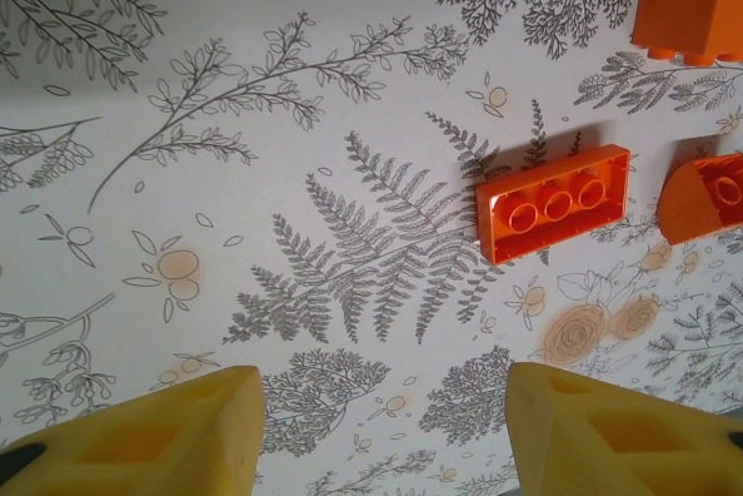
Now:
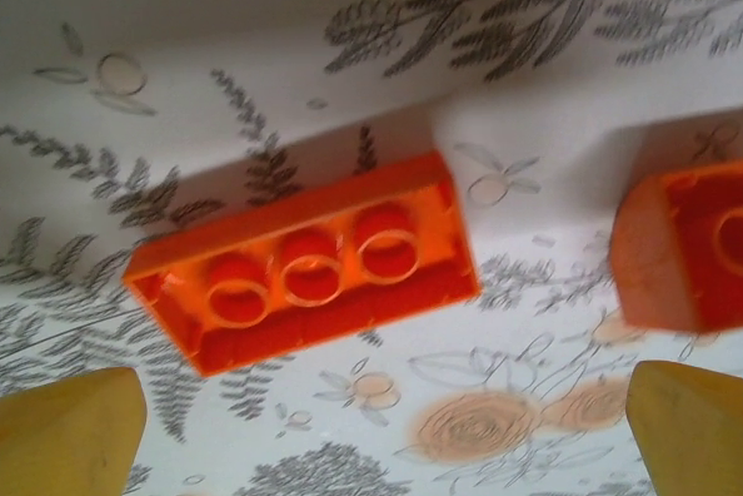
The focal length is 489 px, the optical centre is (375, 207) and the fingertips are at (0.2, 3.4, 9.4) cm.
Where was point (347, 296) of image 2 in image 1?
[569, 216]
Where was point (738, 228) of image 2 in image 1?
[723, 186]
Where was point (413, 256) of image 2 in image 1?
[600, 195]
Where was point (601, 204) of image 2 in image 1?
[657, 181]
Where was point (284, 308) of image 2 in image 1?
[541, 223]
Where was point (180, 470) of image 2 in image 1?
[405, 371]
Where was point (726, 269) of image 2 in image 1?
[723, 202]
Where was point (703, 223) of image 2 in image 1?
[711, 183]
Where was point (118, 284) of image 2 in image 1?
[443, 214]
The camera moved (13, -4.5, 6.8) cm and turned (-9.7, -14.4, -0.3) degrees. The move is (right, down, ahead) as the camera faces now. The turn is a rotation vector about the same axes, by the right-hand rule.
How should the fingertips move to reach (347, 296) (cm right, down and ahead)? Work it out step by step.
Same point in image 1: (569, 216)
Lens distortion: small
Corrected for the turn = (569, 216) rotated by (9.7, 14.4, 0.3) degrees = (735, 129)
Disparity in x = 735 - 347 = 388 px
Pixels from centre = 735 - 375 = 360 px
Depth = (focal length * move right - pixels from centre * move ahead) / disparity = (489 * 13 - 360 * 6.8) / 388 = (6357 - 2448) / 388 = 3909 / 388 = 10.1 cm
Right of the camera = (x - centre x) * depth / focal length = (347 - 375) * 10.1 / 489 = -0.6 cm
Down from the camera = (y - centre y) * depth / focal length = (296 - 207) * 10.1 / 489 = 1.8 cm
Offset = (right, down, depth) - fingertips = (-0.6, 1.8, 10.1) - (0.2, 3.4, 9.4) = (-0.8, -1.6, 0.7) cm
Would closing now pinch that exact spot? maybe
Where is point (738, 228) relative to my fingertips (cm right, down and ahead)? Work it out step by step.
Same point in image 1: (723, 186)
Lens distortion: small
Corrected for the turn = (723, 186) rotated by (9.7, 14.4, 0.3) degrees = (969, 87)
Disparity in x = 969 - 738 = 231 px
Pixels from centre = 969 - 375 = 594 px
Depth = (focal length * move right - pixels from centre * move ahead) / disparity = (489 * 13 - 594 * 6.8) / 231 = (6357 - 4039.2) / 231 = 2317.8 / 231 = 10.0 cm
Right of the camera = (x - centre x) * depth / focal length = (738 - 375) * 10.0 / 489 = 7.4 cm
Down from the camera = (y - centre y) * depth / focal length = (228 - 207) * 10.0 / 489 = 0.4 cm
Offset = (right, down, depth) - fingertips = (7.4, 0.4, 10.0) - (0.2, 3.4, 9.4) = (7.2, -3.0, 0.6) cm
Would closing now pinch that exact spot? no
